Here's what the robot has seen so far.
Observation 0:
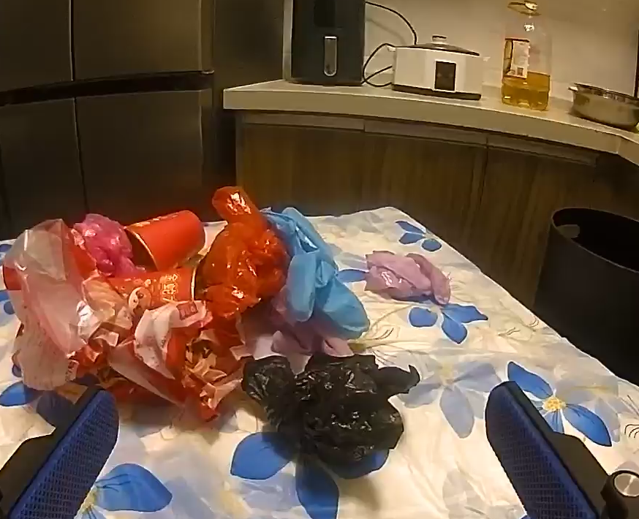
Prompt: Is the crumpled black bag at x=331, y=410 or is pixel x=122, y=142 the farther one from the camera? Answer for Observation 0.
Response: pixel x=122, y=142

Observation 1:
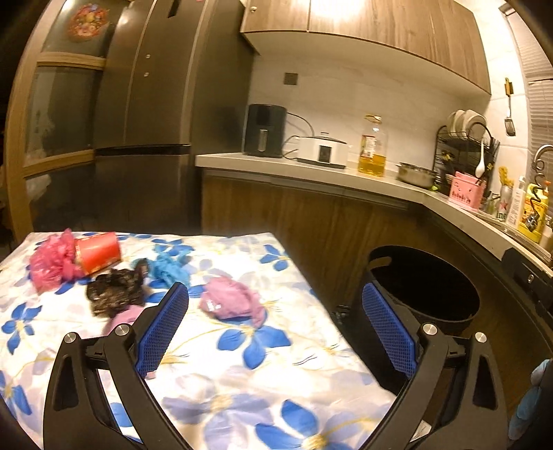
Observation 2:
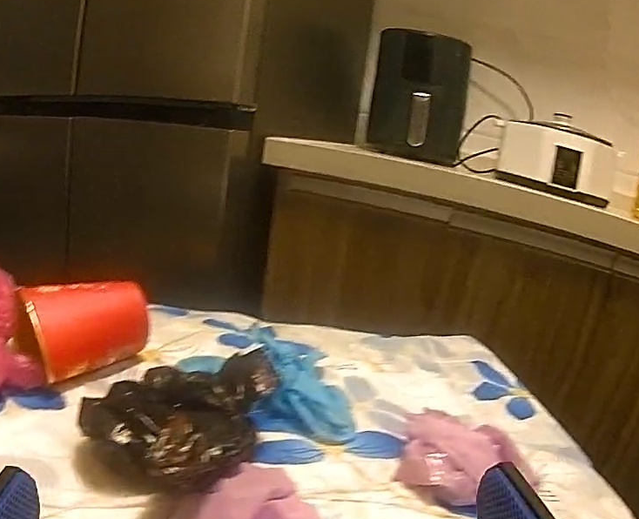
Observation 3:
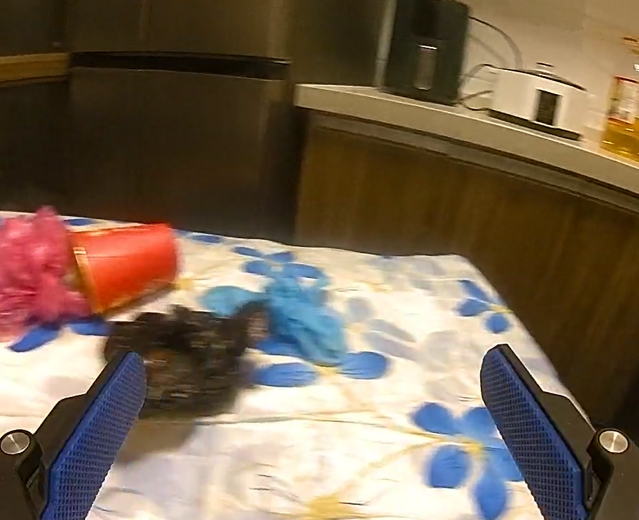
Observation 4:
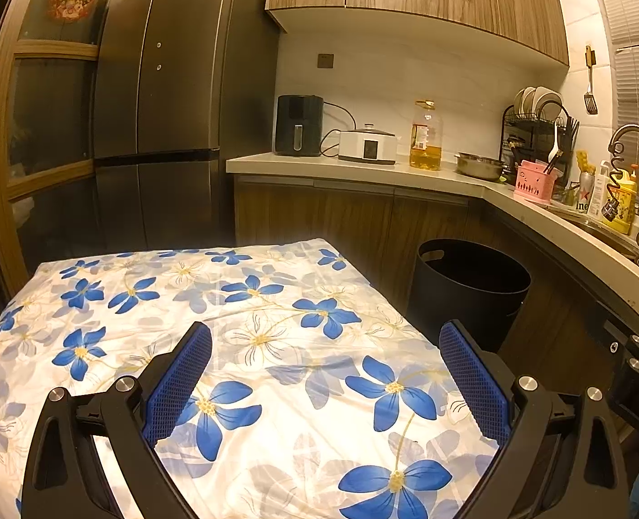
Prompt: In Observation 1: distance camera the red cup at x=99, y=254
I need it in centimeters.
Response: 26.8

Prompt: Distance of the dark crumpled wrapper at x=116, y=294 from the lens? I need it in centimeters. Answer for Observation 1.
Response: 19.8

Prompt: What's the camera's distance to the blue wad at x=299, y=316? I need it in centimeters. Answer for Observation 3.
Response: 31.3

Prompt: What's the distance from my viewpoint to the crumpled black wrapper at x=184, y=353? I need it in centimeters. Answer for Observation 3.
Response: 23.1

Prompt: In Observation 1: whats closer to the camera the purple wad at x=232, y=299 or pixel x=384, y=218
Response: purple wad at x=232, y=299

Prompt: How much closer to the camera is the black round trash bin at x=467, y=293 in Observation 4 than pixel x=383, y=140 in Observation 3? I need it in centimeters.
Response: 50.2

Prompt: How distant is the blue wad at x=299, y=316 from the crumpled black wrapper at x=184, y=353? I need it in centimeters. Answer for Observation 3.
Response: 10.4

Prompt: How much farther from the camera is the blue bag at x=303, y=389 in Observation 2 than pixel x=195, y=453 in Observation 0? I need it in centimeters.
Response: 6.9

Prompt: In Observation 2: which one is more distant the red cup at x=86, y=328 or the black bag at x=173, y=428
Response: red cup

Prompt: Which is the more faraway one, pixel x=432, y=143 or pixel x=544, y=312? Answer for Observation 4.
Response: pixel x=432, y=143

